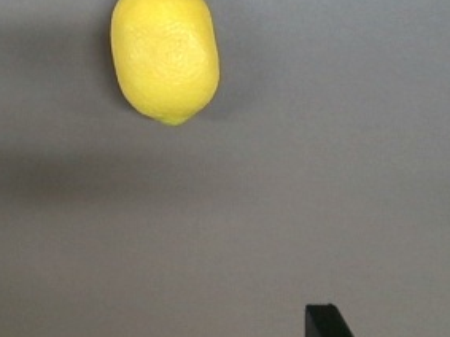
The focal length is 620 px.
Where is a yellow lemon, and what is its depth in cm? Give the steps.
Location: (162, 48)
Edge pixels: (112, 53), (215, 35)
Span in the image = sqrt((215 - 112)^2 + (53 - 35)^2) = 105 px
Physical span ≈ 5.9 cm
Depth = focal length * physical span / span in the image = 620 * 5.9 / 105 = 34.8 cm
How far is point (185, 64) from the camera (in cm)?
33.7
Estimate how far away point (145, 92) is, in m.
0.34
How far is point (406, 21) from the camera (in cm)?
38.4
